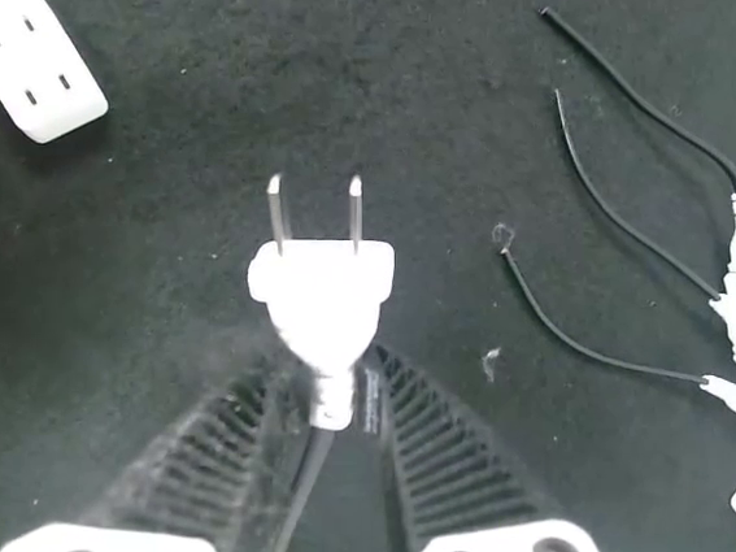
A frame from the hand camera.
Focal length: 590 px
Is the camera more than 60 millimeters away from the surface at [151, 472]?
yes

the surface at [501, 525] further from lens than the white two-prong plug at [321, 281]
no

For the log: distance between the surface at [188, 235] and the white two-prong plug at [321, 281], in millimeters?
132 millimeters

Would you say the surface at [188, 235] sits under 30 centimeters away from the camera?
yes

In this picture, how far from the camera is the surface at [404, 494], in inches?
3.4 inches

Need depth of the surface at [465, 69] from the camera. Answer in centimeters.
25.7 centimeters

